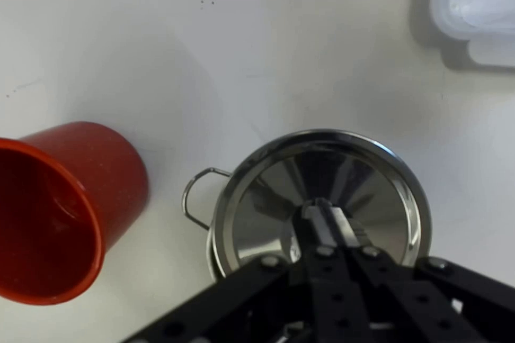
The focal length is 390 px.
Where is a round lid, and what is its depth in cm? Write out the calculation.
Pixel: (329, 164)
Endpoints: (216, 204), (424, 194)
Span in pixels = √((424 - 216)² + (204 - 194)²) = 208 px
True span ≈ 9.4 cm
Depth = focal length · true span / span in pixels = 390 · 9.4 / 208 = 17.6 cm
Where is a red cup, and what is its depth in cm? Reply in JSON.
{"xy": [40, 195], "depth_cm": 26.8}
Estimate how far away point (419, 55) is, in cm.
21.4
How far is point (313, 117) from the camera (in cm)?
23.4
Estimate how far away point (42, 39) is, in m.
0.240
